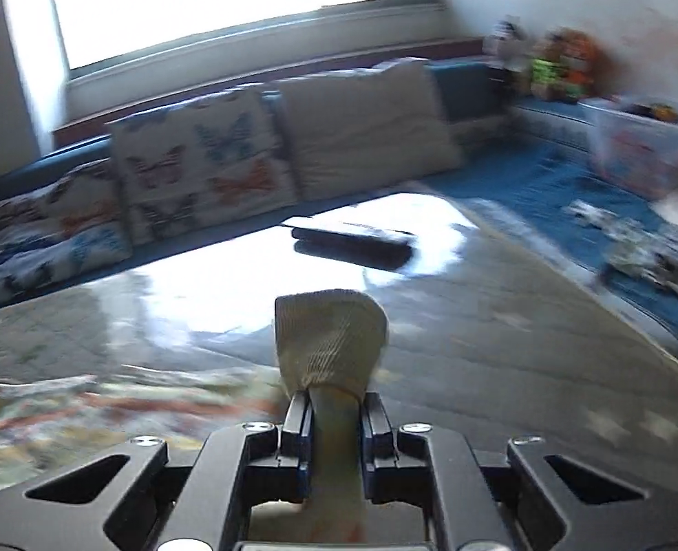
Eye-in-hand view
(1) Is the blue sofa at 514,170 less than 300 cm out from the lens?
Solution: yes
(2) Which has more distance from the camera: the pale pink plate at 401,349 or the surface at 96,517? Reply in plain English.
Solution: I can't spot any pale pink plate.
